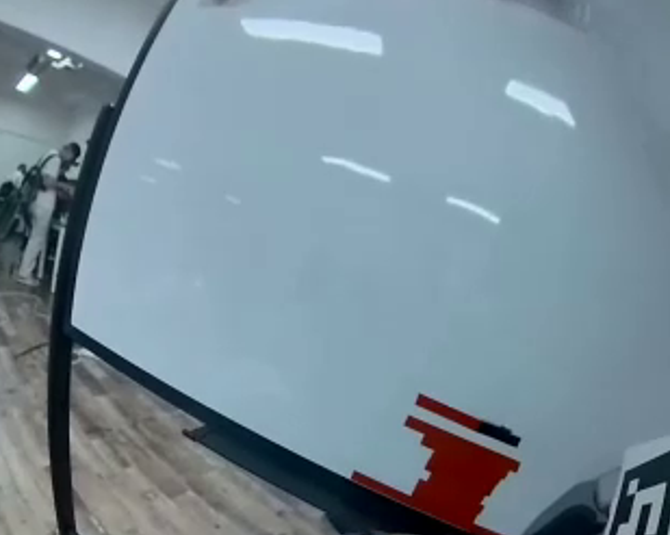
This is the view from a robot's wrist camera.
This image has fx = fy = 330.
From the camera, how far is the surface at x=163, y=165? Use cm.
36.8 centimeters.
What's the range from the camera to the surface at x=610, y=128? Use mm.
It's about 225 millimeters away.
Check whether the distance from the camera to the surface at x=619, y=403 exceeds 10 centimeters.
Yes
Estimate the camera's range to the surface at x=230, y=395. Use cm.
Somewhere near 30.3 centimeters.
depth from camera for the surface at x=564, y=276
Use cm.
22.2 centimeters, roughly.
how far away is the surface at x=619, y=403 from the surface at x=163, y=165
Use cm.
Roughly 50.1 centimeters.
